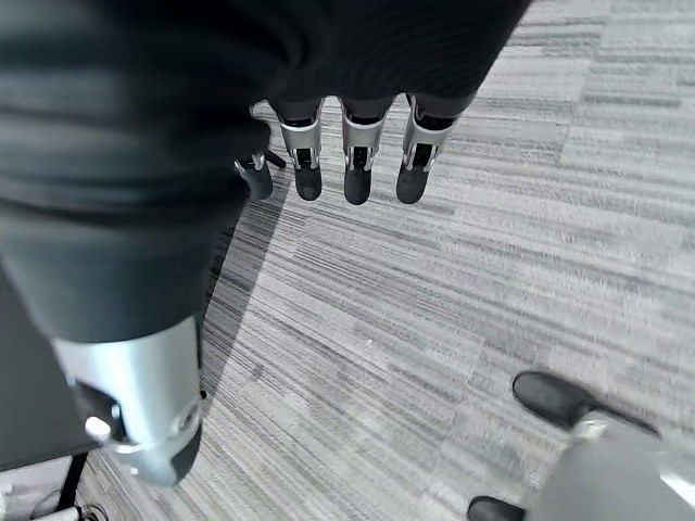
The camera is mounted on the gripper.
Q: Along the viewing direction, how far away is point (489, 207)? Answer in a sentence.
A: The image puts point (489, 207) at a depth of 615 mm.
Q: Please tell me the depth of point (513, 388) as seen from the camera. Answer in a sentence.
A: The scene depth at point (513, 388) is 550 mm.
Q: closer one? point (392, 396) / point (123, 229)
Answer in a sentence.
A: In the comparison between point (392, 396) and point (123, 229), the closer to the camera is point (123, 229).
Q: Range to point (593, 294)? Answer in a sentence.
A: Relative to the camera, point (593, 294) sits at a depth of 521 mm.
